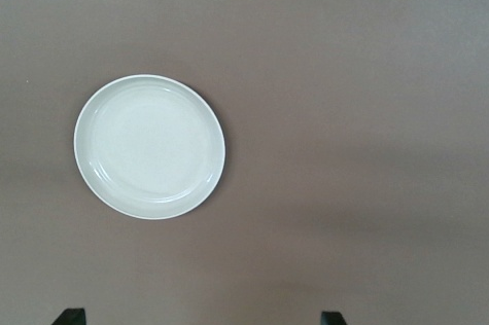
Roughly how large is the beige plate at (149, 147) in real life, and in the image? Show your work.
True span ≈ 20.0 cm
Edge pixels: (73, 147), (224, 147)
Span in pixels = 224 − 73 = 151 px
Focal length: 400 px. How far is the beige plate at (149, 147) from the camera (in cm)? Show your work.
Depth = focal length × true span ÷ span in pixels = 400 × 20.0 ÷ 151 = 53.0 cm
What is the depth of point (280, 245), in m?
0.601
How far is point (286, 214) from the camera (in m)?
0.584
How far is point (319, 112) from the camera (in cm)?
53.3
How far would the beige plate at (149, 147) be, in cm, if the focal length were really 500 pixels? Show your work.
Depth = focal length × true span ÷ span in pixels = 500 × 20.0 ÷ 151 = 66.2 cm
